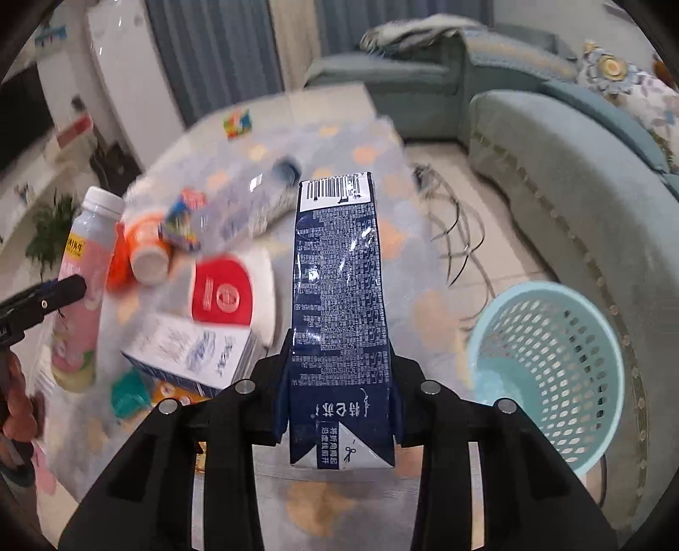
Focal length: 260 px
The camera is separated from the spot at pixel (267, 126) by 0.591 m.
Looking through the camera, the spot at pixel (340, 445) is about 0.075 m away.
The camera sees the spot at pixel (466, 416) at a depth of 0.060 m.
